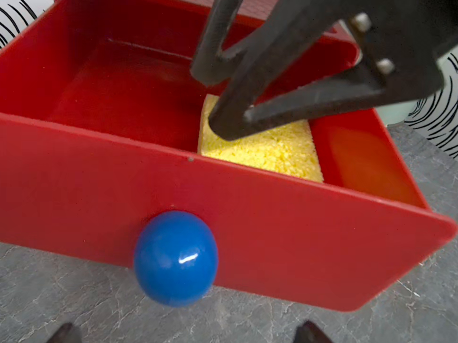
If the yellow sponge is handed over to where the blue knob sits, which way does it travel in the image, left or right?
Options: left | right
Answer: left
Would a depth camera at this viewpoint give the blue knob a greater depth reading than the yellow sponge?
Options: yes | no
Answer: no
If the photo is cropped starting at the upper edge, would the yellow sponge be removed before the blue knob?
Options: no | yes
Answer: yes
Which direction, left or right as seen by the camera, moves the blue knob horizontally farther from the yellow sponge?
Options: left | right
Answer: left
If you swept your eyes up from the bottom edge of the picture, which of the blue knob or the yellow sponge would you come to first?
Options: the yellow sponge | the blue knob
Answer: the blue knob
